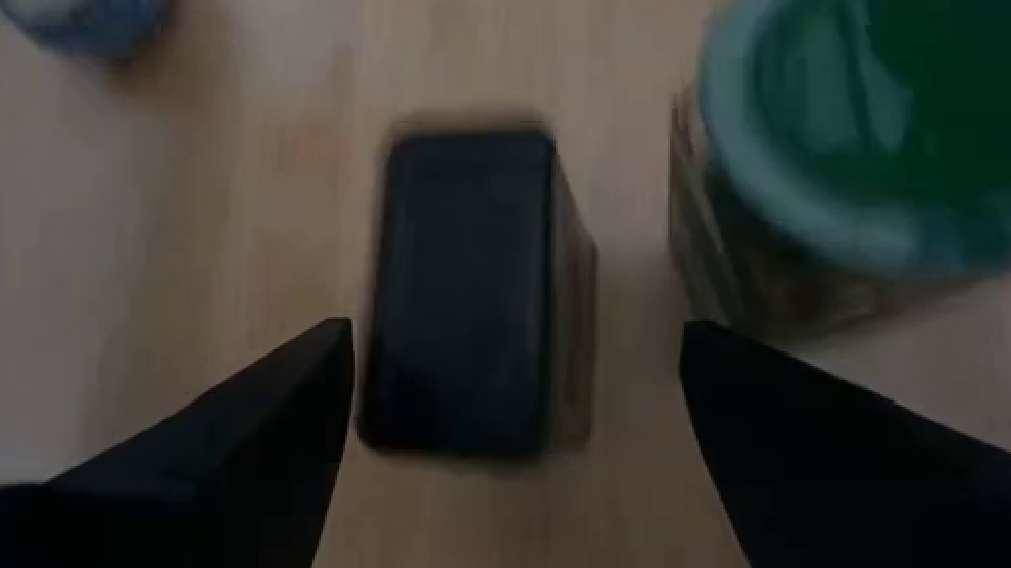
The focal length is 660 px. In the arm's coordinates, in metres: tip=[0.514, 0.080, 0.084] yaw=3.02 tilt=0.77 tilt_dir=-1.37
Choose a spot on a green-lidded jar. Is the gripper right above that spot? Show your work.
Green-lidded jar: at (883, 86)
Spot straight below the gripper: (520, 349)
Gap right in the image ≈ 0.049 m
Gap up in the image ≈ 0.019 m
Image right, in the arm's axes = (cos(yaw), sin(yaw)) = (cos(3.02), sin(3.02)) = (-0.993, 0.121)
Image up, in the arm's axes = (-sin(yaw), cos(yaw)) = (-0.121, -0.993)
Move = gap right * image right + gap up * image up = 0.049 * (-0.993, 0.121) + 0.019 * (-0.121, -0.993) = (-0.051, -0.013) m
Target = tip + move = (0.514, 0.080) + (-0.051, -0.013) = (0.463, 0.067) m
Length of the move = sqrt((-0.051)^2 + (-0.013)^2) = 0.053 m
Lined up (within 0.02 m)? 0.053 >= 0.02, so no
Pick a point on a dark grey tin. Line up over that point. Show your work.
Dark grey tin: at (466, 289)
Spot straight below the gripper: (520, 349)
Gap right in the image ≈ -0.005 m
Gap up in the image ≈ 0.006 m
Image right, in the arm's axes = (cos(yaw), sin(yaw)) = (cos(3.02), sin(3.02)) = (-0.993, 0.121)
Image up, in the arm's axes = (-sin(yaw), cos(yaw)) = (-0.121, -0.993)
Move = gap right * image right + gap up * image up = -0.005 * (-0.993, 0.121) + 0.006 * (-0.121, -0.993) = (0.004, -0.007) m
Target = tip + move = (0.514, 0.080) + (0.004, -0.007) = (0.518, 0.073) m
Length of the move = sqrt(0.004^2 + (-0.007)^2) = 0.008 m
Already lined up (within 0.02 m)? 0.008 < 0.02, so yes
